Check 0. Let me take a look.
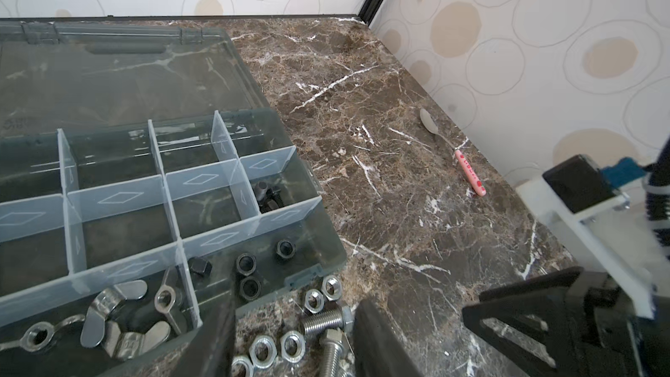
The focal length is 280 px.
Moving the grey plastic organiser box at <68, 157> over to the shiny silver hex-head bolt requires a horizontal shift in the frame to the right.
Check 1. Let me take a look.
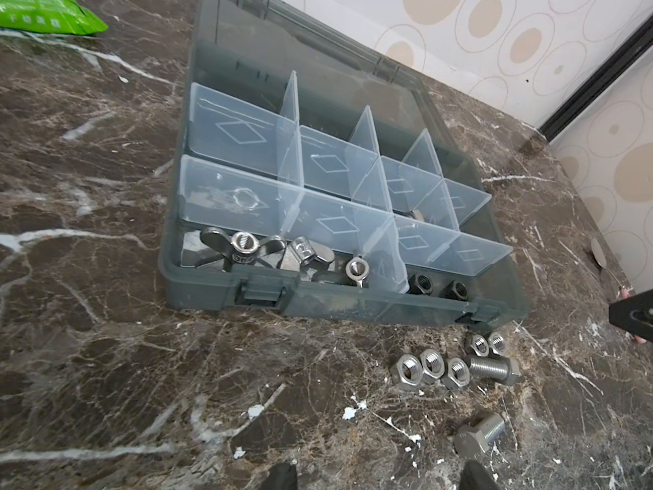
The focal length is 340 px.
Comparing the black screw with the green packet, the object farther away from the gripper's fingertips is the green packet.
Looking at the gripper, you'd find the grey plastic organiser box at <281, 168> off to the left in this shot.
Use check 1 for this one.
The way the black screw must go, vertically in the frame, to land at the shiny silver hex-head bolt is down.
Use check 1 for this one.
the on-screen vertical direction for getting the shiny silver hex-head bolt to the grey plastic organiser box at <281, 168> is up
